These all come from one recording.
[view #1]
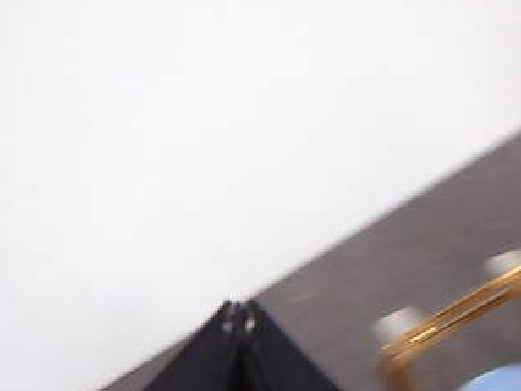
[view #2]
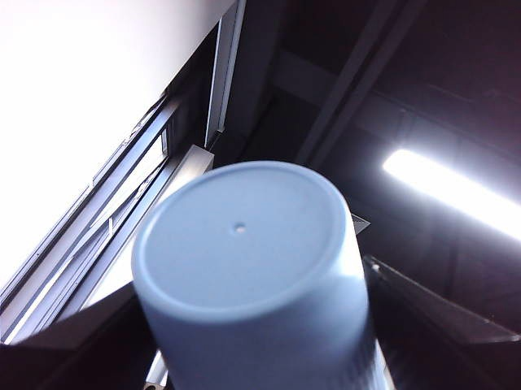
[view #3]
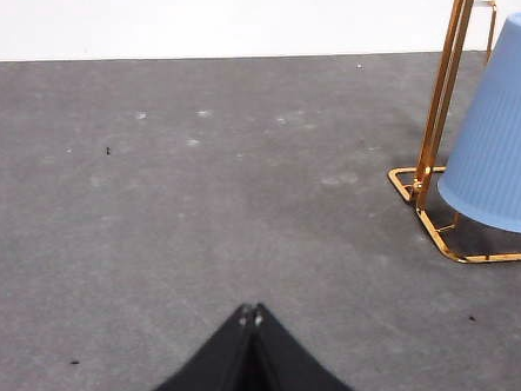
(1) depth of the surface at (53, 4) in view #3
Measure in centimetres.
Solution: Approximately 65.8 centimeters.
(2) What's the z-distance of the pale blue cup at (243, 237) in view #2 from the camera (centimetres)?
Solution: Approximately 9.1 centimeters.
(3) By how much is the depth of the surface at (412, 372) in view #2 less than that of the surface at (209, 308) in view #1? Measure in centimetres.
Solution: 73.4 centimeters.
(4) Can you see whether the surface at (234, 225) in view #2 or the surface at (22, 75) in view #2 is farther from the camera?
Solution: The surface at (22, 75) in view #2.
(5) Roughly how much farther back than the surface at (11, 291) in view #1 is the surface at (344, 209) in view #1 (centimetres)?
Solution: Approximately 13.1 centimeters.
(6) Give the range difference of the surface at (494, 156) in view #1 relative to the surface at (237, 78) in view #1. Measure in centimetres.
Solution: Approximately 13.4 centimeters.
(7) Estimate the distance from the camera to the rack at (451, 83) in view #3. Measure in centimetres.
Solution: Approximately 36.0 centimeters.
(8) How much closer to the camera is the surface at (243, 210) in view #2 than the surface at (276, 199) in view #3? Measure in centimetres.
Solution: 31.7 centimeters.
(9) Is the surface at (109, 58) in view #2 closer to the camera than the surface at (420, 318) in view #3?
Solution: Nope.
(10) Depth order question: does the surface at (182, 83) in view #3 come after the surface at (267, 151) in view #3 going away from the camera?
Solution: Yep.
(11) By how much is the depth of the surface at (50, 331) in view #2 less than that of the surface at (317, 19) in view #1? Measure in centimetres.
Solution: 71.7 centimeters.
